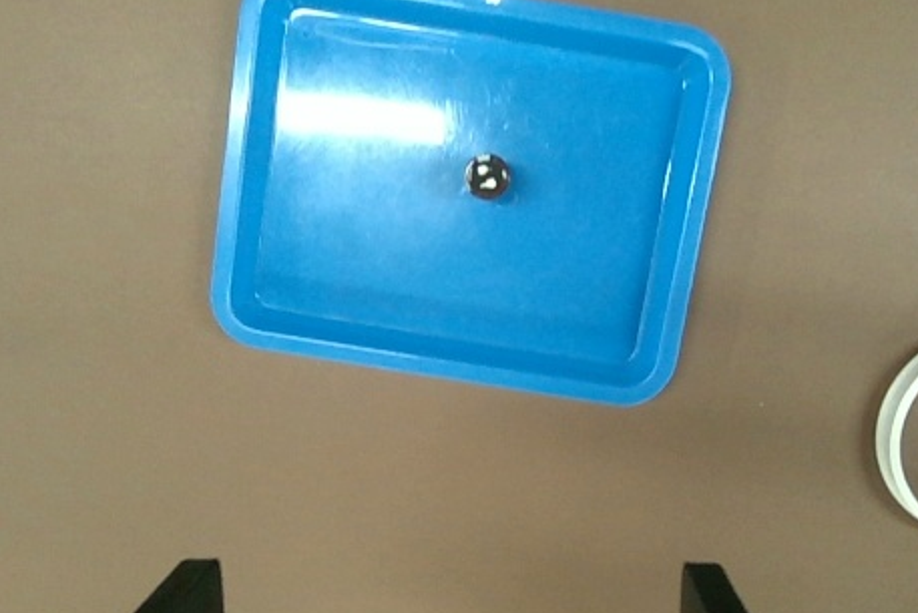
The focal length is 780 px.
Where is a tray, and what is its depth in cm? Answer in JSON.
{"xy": [354, 244], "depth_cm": 56.9}
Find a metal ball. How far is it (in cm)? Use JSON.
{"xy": [489, 177], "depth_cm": 51.4}
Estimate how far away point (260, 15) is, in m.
0.520
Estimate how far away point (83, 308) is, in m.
0.577
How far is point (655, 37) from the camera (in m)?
0.520
